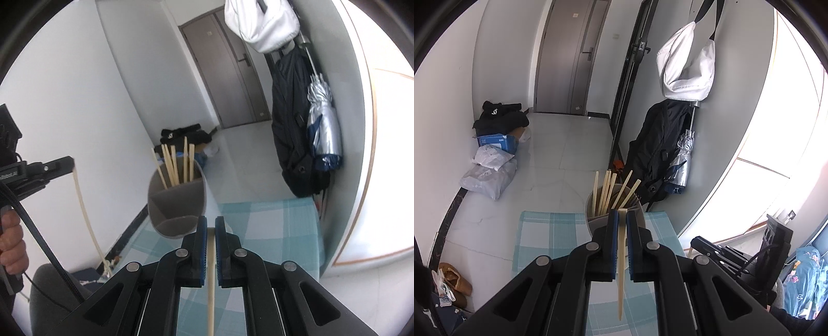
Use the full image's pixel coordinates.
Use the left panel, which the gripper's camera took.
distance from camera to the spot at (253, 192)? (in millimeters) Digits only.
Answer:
1030
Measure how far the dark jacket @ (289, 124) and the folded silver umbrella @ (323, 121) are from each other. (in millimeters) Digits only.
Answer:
102
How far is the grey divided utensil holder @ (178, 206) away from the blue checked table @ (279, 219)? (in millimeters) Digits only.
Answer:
197
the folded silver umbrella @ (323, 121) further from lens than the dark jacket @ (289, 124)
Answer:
No.
